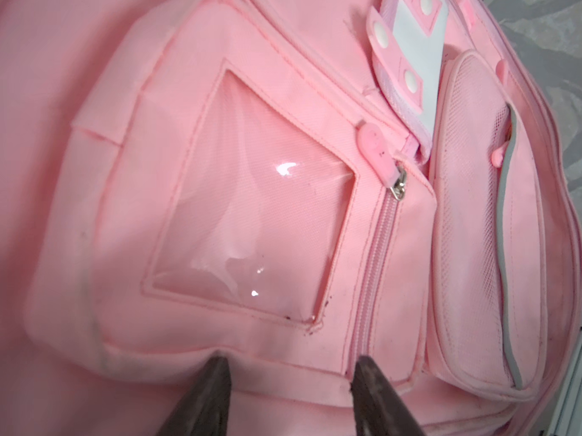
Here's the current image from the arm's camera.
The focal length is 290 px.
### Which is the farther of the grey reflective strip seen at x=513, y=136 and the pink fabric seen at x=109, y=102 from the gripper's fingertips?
the grey reflective strip

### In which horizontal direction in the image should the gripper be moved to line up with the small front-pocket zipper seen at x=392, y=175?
right

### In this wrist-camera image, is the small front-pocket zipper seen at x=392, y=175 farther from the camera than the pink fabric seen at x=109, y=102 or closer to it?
farther

